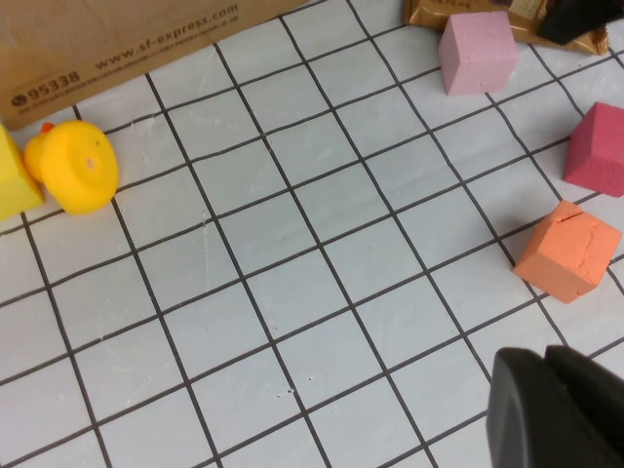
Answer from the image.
Q: please estimate depth for point (x=180, y=254)
In inches, please.
A: Approx. 13.1 inches
Q: please estimate depth for point (x=421, y=370)
In inches, please.
A: Approx. 12.3 inches
Q: please estimate depth for the orange cube located at (x=567, y=252)
In inches, please.
A: Approx. 12.0 inches
Q: please estimate depth for point (x=65, y=301)
In inches, please.
A: Approx. 12.5 inches
Q: please estimate depth for point (x=437, y=223)
In inches, please.
A: Approx. 13.6 inches
Q: please estimate depth for point (x=591, y=320)
In inches, please.
A: Approx. 13.0 inches
Q: How far off is point (x=421, y=370) from the orange cube located at (x=567, y=252) in inches?
A: Approx. 3.8 inches
Q: What's the camera's distance to point (x=320, y=288) in inches?
A: Approx. 12.9 inches
